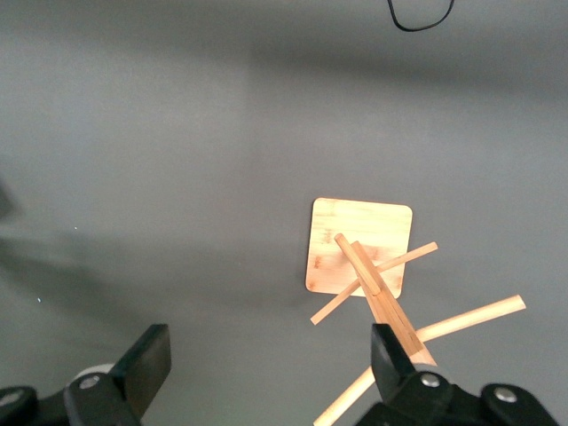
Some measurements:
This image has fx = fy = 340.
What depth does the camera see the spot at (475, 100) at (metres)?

0.542 m

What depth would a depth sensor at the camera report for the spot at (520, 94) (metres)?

0.538 m

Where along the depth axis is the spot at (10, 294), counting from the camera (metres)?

0.622 m

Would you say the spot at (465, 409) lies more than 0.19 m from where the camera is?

No

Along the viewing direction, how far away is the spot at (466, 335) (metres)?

0.600 m

